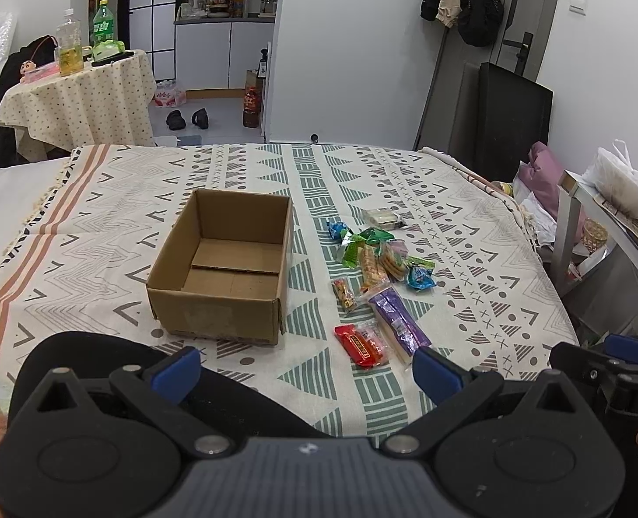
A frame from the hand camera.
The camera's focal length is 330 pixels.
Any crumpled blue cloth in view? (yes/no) No
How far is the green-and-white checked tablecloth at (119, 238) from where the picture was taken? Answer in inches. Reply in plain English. I can't see the green-and-white checked tablecloth here.
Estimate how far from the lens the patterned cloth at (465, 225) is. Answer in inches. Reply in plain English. The z-distance from the camera to the patterned cloth at (465, 225) is 27.3 inches.
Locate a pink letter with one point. I can't see the pink letter here.
